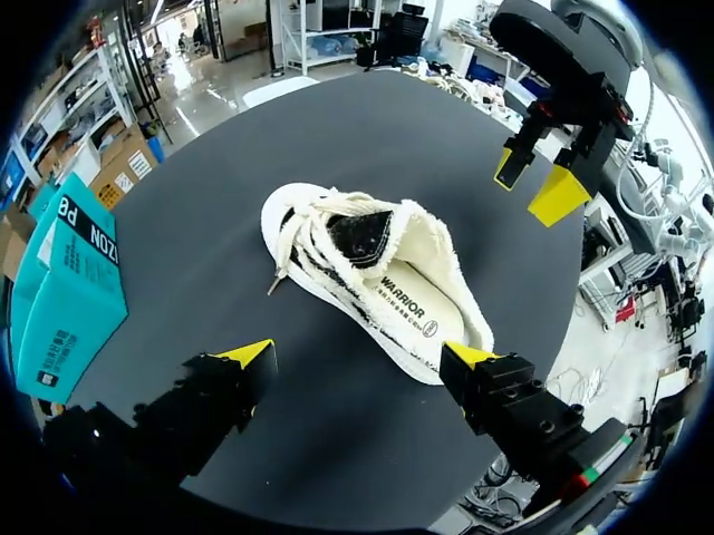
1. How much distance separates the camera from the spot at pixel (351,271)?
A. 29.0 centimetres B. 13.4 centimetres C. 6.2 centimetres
B
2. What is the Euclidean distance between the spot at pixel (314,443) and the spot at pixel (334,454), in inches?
0.8 inches
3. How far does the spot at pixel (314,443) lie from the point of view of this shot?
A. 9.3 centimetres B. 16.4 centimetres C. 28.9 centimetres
B
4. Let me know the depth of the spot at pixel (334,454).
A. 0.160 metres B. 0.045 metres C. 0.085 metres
A
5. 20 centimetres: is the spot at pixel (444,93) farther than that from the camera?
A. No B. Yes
B
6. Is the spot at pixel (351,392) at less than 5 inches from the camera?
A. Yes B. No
B
